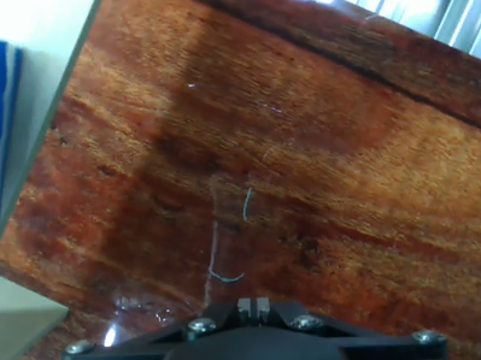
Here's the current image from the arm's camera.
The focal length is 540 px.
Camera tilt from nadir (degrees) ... 7
